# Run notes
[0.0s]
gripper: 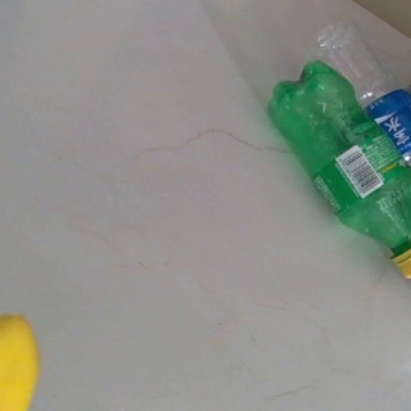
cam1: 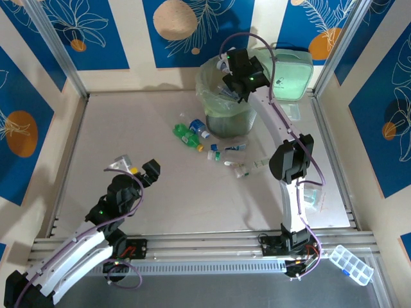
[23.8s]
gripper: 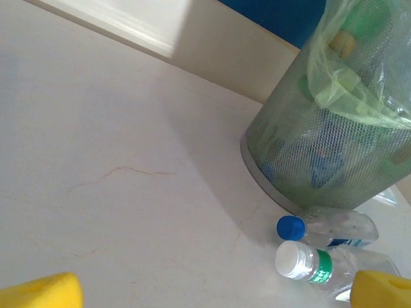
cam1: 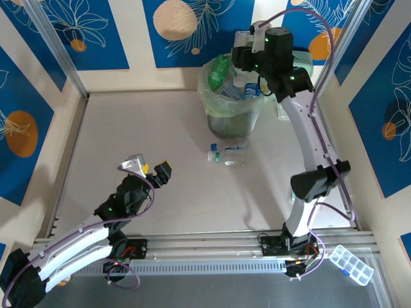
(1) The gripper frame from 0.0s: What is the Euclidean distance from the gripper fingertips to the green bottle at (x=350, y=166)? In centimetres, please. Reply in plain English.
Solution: Distance from the fingertips to the green bottle at (x=350, y=166): 23.9 cm.
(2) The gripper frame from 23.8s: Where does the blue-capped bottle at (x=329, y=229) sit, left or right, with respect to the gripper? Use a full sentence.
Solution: To center on the blue-capped bottle at (x=329, y=229), the arm must translate right.
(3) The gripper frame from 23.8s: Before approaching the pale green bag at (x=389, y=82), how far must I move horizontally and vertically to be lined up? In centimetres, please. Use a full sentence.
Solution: Aiming the tool tip at the pale green bag at (x=389, y=82) without moving forward requires 16.7 cm right and 3.4 cm up.
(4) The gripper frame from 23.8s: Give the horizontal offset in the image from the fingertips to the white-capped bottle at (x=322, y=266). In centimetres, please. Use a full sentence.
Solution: Taken left-right from the claw, the white-capped bottle at (x=322, y=266) is located 11.8 cm right.
